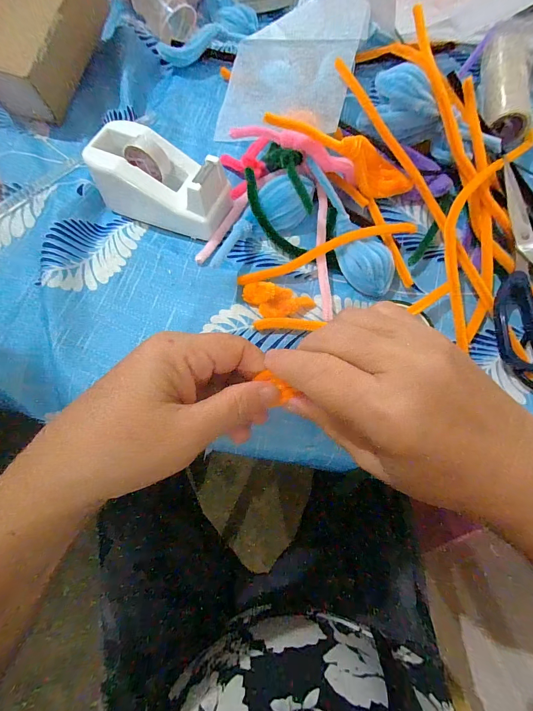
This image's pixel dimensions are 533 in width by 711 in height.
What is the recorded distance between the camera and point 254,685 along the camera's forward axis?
261mm

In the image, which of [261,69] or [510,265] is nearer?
[510,265]

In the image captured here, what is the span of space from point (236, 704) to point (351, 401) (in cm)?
29.5

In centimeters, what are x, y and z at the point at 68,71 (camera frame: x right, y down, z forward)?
(-17.8, -25.5, 28.8)

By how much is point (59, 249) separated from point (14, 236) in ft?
0.16

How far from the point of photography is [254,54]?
12.51 inches

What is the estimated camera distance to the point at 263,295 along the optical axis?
0.23 metres

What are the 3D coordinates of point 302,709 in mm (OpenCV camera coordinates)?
(28, 276, 250)

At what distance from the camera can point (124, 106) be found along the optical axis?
0.995 feet

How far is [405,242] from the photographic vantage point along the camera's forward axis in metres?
0.27

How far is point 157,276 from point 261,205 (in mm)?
96

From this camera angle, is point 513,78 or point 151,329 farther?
point 513,78

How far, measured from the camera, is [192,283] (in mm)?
243

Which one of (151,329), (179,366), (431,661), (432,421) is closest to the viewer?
(432,421)

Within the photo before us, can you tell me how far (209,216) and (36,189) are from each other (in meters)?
0.15

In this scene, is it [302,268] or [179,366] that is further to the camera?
[302,268]

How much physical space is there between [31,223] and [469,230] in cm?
35.5

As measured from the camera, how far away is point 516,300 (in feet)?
0.78

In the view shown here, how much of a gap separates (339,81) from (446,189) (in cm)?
13.2

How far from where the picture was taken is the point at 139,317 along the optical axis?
232 mm

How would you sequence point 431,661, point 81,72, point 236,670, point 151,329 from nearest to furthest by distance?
point 151,329
point 236,670
point 81,72
point 431,661

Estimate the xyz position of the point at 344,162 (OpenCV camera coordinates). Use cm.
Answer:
(6.1, -14.9, 24.8)

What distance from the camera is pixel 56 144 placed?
11.33 inches
